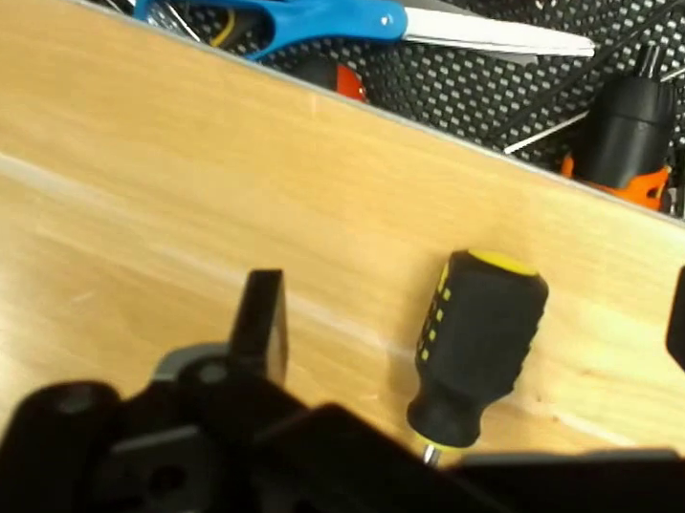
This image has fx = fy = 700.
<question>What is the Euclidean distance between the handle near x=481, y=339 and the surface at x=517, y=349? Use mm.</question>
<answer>Around 13 mm.</answer>
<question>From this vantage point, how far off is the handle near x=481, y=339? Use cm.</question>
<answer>Around 24.1 cm.</answer>
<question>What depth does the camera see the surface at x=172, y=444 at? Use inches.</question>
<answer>Around 3.9 in.</answer>
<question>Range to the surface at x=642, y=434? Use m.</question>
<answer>Around 0.261 m.</answer>
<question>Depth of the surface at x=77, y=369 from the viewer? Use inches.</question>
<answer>Around 10.9 in.</answer>
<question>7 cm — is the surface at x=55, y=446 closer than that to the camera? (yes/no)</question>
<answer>No.</answer>
